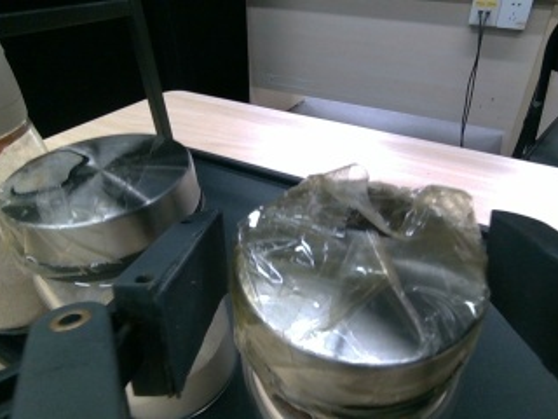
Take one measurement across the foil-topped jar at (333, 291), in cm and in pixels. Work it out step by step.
Physical span: about 5.6 cm
Opposite edges: (232, 291), (487, 291)
Apparent span = 487 - 232 = 255 px
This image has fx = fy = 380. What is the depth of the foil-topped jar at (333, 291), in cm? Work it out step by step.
Distance = focal length * physical span / apparent span = 380 * 5.6 / 255 = 8.3 cm
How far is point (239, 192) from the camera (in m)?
0.376
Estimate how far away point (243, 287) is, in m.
0.083
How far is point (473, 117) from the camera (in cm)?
156.4
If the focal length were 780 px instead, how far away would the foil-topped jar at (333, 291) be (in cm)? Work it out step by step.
Distance = focal length * physical span / apparent span = 780 * 5.6 / 255 = 17.1 cm
